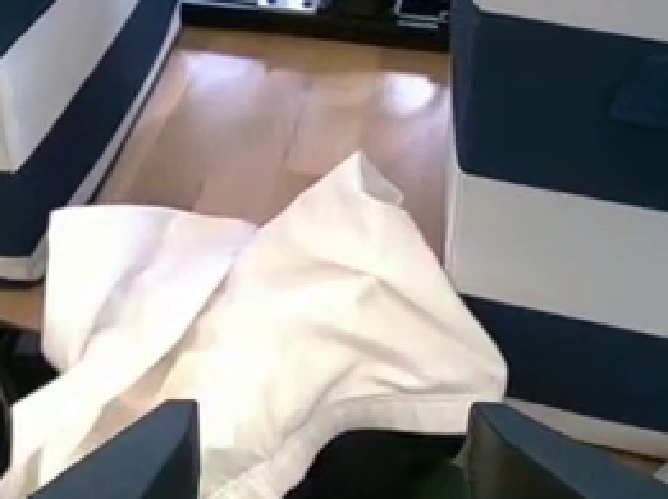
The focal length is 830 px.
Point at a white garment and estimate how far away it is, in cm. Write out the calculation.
Pixel: (293, 321)
Opposite edges: (19, 402), (469, 317)
Apparent size = √((469 − 19)² + (402 − 317)²) = 458 px
Physical size ≈ 18.5 cm
Depth = focal length × physical size ÷ apparent size = 830 × 18.5 ÷ 458 = 33.5 cm
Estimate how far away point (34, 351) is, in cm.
42.5
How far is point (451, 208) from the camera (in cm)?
32.2
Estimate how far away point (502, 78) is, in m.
0.270
